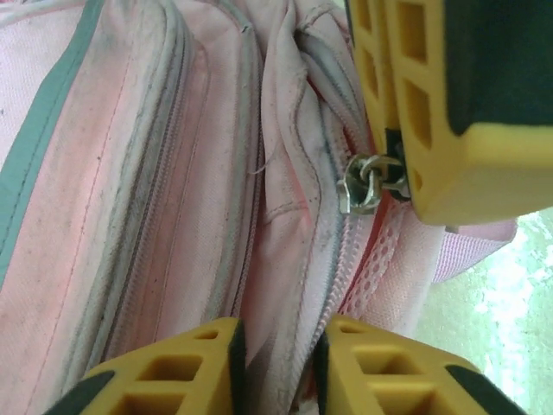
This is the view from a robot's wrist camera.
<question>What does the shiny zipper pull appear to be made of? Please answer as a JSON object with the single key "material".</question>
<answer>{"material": "metal"}</answer>
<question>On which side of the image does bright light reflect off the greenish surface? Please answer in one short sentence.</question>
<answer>The bright reflection is on the right side of the image.</answer>
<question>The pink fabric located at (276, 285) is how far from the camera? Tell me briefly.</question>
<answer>The pink fabric located at (276, 285) sits about 10.2 centimetres away.</answer>
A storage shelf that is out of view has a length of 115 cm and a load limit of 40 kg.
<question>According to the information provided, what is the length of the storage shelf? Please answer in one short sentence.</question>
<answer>The storage shelf has a length of 115 cm.</answer>
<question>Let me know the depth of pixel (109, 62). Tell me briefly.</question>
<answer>The depth is 14.8 centimetres.</answer>
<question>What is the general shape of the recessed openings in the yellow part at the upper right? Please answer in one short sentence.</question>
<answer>The openings are roughly rectangular with rounded corners.</answer>
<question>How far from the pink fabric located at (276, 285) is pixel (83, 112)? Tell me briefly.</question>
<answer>It comes to 11.3 centimetres.</answer>
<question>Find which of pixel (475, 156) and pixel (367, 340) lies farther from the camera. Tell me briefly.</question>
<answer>Pixel (367, 340) sits farther back.</answer>
